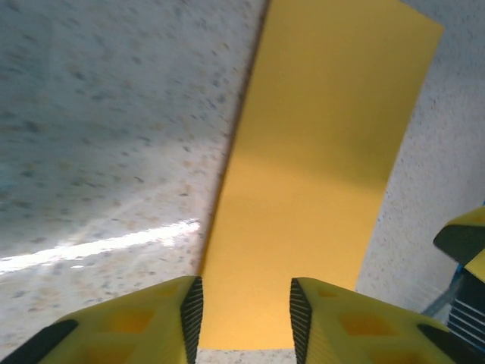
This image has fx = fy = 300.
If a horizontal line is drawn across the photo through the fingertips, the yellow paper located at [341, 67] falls above it.
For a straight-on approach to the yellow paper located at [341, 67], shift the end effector 0.050 meters right and 0.056 meters up.
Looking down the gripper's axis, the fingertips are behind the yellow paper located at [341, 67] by 0.101 meters.
